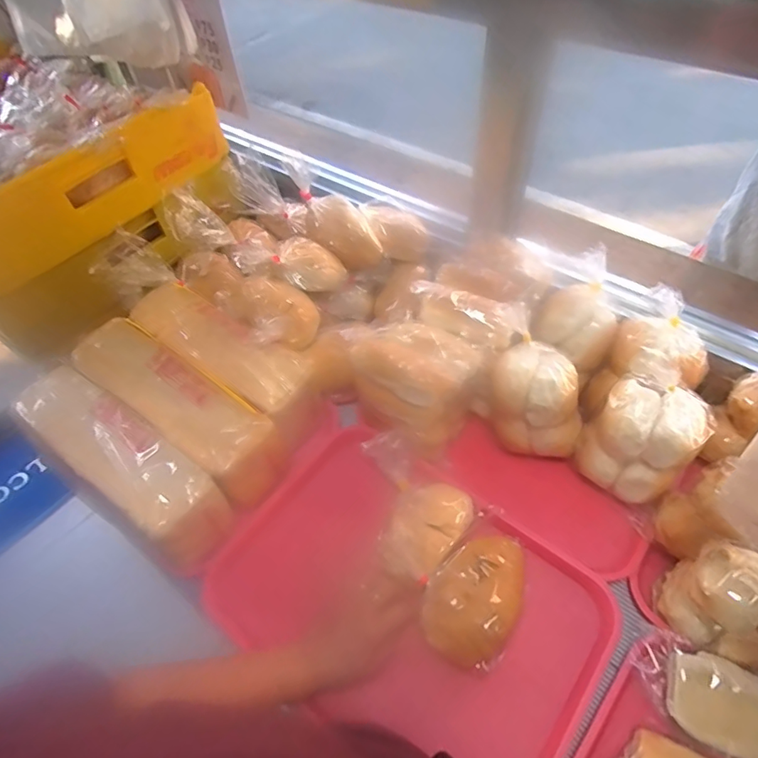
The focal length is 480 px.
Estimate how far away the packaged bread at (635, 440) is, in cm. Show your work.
Edges: (679, 385), (605, 490)
Real span ≈ 15.4 cm
Apparent span = √((679 − 605)² + (490 − 385)²) = 128 px
Distance = focal length × real span / apparent span = 480 × 15.4 / 128 = 57.8 cm
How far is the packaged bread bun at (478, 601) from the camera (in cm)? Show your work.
Edges: (478, 535), (478, 669)
Real span ≈ 14.7 cm
Apparent span = 669 − 535 = 134 px
Distance = focal length × real span / apparent span = 480 × 14.7 / 134 = 52.7 cm
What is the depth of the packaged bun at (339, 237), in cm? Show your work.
Edges: (307, 202), (381, 261)
Real span ≈ 14.6 cm
Apparent span = √((381 − 307)² + (261 − 202)²) = 95 px
Distance = focal length × real span / apparent span = 480 × 14.6 / 95 = 73.8 cm
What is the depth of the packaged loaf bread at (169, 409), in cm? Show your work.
Edges: (96, 330), (275, 485)
Real span ≈ 32.2 cm
Apparent span = √((275 − 96)² + (485 − 330)²) = 237 px
Distance = focal length × real span / apparent span = 480 × 32.2 / 237 = 65.2 cm
